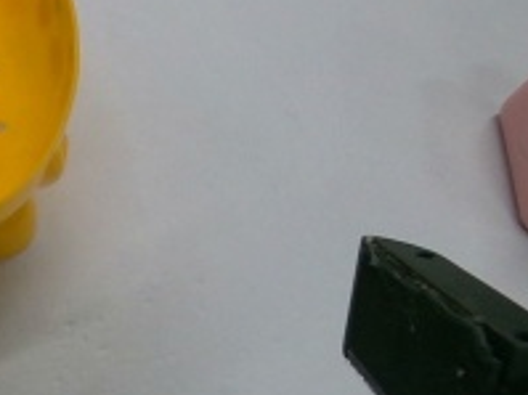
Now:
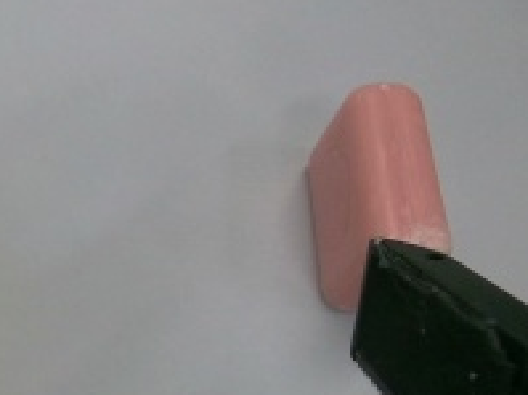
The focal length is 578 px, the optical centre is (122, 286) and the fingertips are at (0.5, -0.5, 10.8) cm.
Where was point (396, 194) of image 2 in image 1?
out of view
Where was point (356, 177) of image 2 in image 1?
out of view
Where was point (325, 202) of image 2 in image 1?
[524, 138]
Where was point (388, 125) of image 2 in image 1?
out of view
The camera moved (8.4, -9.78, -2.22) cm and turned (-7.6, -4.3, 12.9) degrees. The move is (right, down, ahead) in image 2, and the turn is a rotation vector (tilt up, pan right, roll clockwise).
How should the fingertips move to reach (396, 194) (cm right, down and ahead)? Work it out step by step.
Match in image 1: out of view, so can't triangulate
Estimated depth ≈ 19.8 cm
Right of the camera = (x - centre x) × depth / focal length = (396 - 122) × 19.8 / 578 = 9.4 cm
Down from the camera = (y - centre y) × depth / focal length = (194 - 286) × 19.8 / 578 = -3.2 cm
From the fingertips = (right, down, depth) - fingertips = (9.4, -3.2, 19.8) - (0.5, -0.5, 10.8) = (8.9, -2.7, 9.0) cm
Would closing now pinch that exact spot? no
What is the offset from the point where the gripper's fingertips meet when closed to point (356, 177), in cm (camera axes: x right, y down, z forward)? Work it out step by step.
Match in image 1: out of view, so can't triangulate
Estimated depth ≈ 21.0 cm
Right of the camera = (x - centre x) × depth / focal length = (356 - 122) × 21.0 / 578 = 8.5 cm
Down from the camera = (y - centre y) × depth / focal length = (177 - 286) × 21.0 / 578 = -4.0 cm
From the fingertips = (right, down, depth) - fingertips = (8.5, -4.0, 21.0) - (0.5, -0.5, 10.8) = (8.0, -3.5, 10.2) cm
Would closing now pinch that exact spot? no
